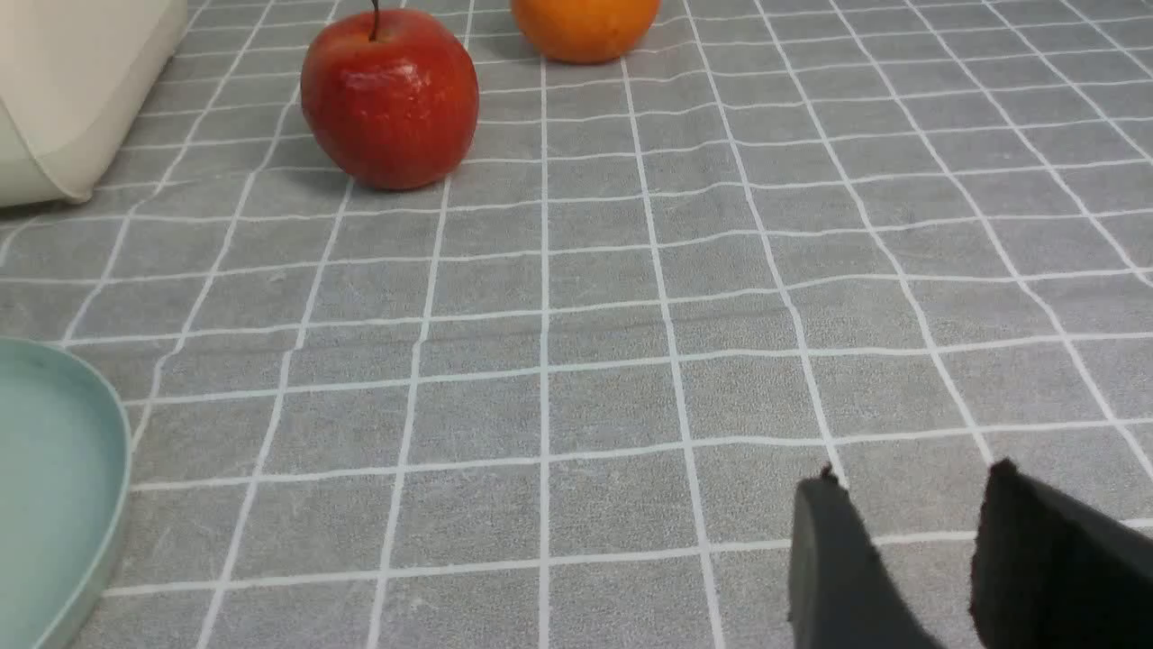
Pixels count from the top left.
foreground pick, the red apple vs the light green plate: the light green plate
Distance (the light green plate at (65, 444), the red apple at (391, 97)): 18.5 centimeters
